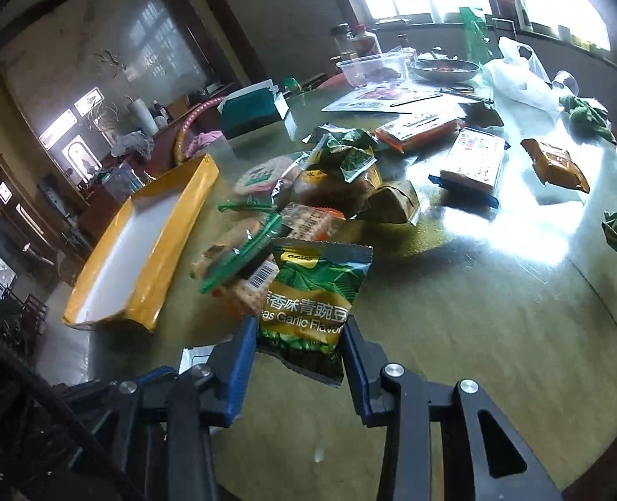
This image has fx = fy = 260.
What's the range from the camera to point [350, 195]? In centimetres, please. Format: JSON
Answer:
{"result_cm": 24}
What is the distance between the camera and point [121, 244]? In centimetres, please. Format: JSON
Answer:
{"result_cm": 38}
Which is the far one, point [471, 228] or the green pea packet at pixel [315, 302]? Format: JSON
Answer:
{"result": "point [471, 228]"}
Please report the distance between the lens and point [465, 151]. In centimetres, please. Format: JSON
Answer:
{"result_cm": 21}
Along the viewing direction, how far away is point [99, 175]? In centimetres, please. Format: JSON
Answer:
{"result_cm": 97}
Is it the case that point [355, 457] is closer to the camera than point [225, 59]? Format: JSON
Answer:
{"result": true}
If I drew a straight line from point [465, 151] to the green pea packet at pixel [315, 302], how long would it be? In centimetres, please. Format: JSON
Answer:
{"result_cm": 22}
